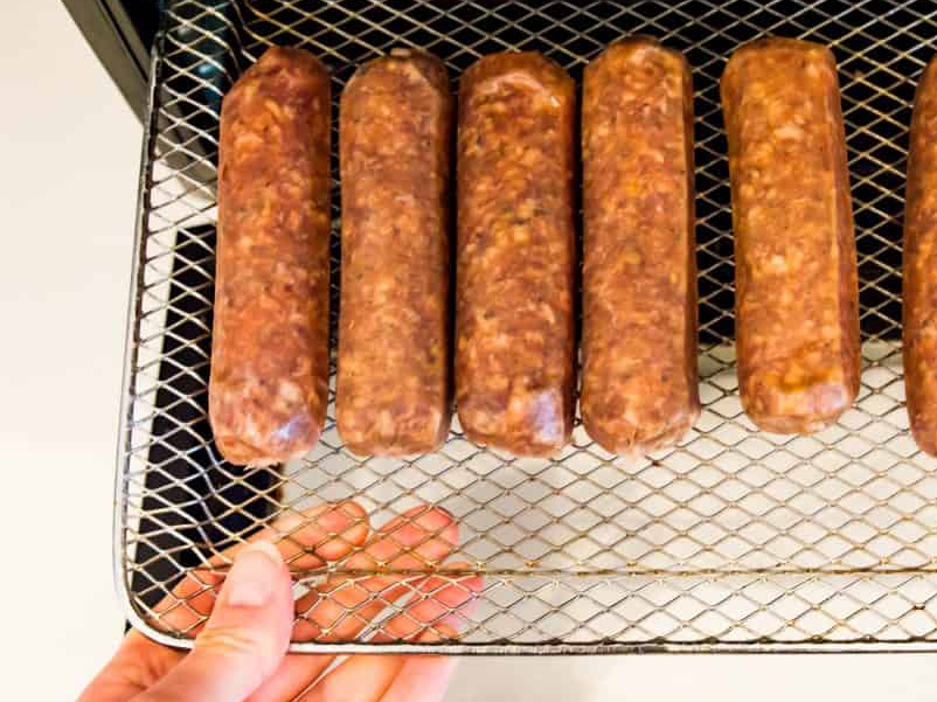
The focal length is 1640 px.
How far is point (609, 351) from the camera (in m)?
0.429
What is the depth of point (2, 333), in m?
0.525
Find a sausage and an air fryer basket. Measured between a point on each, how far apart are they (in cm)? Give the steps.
Sausage: at (272, 263), depth ≈ 43.8 cm
Air fryer basket: at (726, 475), depth ≈ 46.2 cm
Offset across the image ≈ 13.6 cm
Depth offset = 46.2 − 43.8 = 2.4 cm
Total distance = √(offset across the image² + depth offset²) = √(13.6² + 2.4²) = 13.8 cm
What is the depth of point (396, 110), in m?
0.444
